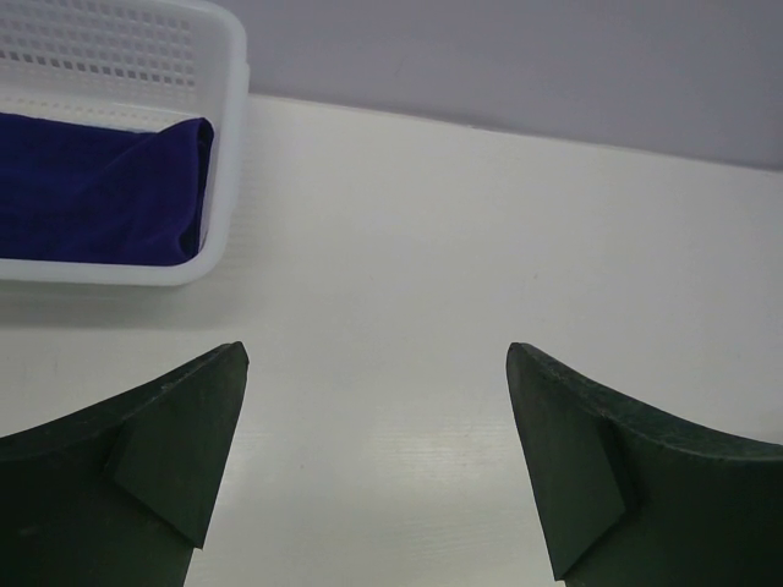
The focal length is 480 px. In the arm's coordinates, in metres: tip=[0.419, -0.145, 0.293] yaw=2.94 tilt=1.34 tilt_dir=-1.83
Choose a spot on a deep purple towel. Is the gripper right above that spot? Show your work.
Deep purple towel: pixel (91, 195)
Spot straight below the gripper: (303, 459)
Gap right in the picture ≈ -0.183 m
Gap up in the picture ≈ 0.182 m
Picture right, in the arm's axes = (cos(yaw), sin(yaw)) = (cos(2.94), sin(2.94)) = (-0.980, 0.200)
Picture up, in the arm's axes = (-sin(yaw), cos(yaw)) = (-0.200, -0.980)
Move = gap right · picture right + gap up · picture up = -0.183 · (-0.980, 0.200) + 0.182 · (-0.200, -0.980) = (0.143, -0.215) m
Target = tip + move = (0.419, -0.145) + (0.143, -0.215) = (0.562, -0.360) m
Length of the move = √(0.143² + (-0.215)²) = 0.258 m
Lined up (within 0.02 m)? 0.258 ≥ 0.02, so no
